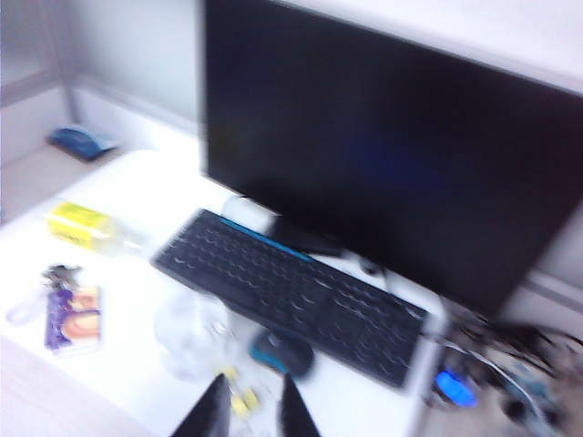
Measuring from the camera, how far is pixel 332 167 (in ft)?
1.95

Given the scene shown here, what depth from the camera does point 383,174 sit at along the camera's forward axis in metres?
0.56

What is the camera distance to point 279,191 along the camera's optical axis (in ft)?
2.23

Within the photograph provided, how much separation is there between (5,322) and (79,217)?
18.4 cm

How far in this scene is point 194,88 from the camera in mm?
796

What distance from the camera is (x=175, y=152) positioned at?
2.948ft

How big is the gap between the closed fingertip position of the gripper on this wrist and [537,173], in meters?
0.45

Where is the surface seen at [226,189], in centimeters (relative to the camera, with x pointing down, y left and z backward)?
(-5.7, 14.6, -85.9)

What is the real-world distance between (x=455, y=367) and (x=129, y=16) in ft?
2.74

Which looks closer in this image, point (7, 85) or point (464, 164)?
point (464, 164)

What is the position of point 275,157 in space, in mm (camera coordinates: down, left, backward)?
(-92, 33, -641)

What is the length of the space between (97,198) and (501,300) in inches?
28.00

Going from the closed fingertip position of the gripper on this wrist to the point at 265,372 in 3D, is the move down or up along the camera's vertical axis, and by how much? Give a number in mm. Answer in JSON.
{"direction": "down", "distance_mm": 182}

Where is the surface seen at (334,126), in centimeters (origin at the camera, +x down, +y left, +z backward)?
(-12.2, -5.1, -55.3)

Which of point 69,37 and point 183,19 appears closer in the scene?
point 183,19

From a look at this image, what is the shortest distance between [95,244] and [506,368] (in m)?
0.68

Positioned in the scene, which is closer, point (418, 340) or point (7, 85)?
point (418, 340)

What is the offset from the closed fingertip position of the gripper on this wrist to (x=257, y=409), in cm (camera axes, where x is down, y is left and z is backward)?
(21.5, 4.3, -45.1)

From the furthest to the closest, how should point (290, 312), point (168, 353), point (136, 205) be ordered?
1. point (136, 205)
2. point (290, 312)
3. point (168, 353)

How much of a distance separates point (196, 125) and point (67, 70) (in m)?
0.34

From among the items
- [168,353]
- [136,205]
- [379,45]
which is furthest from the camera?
[136,205]

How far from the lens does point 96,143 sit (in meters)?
0.96

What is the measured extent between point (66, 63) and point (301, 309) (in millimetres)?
750

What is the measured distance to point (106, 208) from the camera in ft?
2.54

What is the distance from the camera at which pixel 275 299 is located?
647 mm

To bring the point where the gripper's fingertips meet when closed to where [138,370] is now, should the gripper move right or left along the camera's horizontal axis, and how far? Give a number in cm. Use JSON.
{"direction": "left", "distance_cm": 20.6}

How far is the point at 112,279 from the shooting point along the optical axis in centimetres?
66.3
